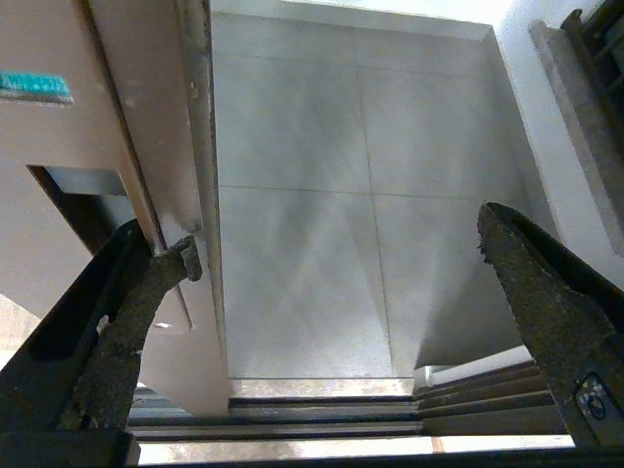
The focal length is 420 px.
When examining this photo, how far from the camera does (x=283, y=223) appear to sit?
132.8cm

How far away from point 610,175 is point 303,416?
1079 millimetres

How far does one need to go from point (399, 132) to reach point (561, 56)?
1.802 ft

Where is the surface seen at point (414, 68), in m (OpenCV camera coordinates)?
(0.397, -0.644, 1.654)

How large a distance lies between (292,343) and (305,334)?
4.6 centimetres

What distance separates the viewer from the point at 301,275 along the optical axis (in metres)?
1.276

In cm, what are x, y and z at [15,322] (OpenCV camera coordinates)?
(-75.2, 22.4, 102.5)

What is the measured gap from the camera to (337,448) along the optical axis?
1062mm

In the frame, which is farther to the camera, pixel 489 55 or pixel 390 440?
pixel 489 55

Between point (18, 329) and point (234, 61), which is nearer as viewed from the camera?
point (18, 329)

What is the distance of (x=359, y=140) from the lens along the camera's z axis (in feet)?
4.892

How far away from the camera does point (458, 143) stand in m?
1.556

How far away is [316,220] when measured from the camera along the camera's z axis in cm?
135.4

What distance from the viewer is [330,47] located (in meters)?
1.625

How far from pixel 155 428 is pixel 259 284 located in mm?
465

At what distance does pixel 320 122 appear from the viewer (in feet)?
4.899
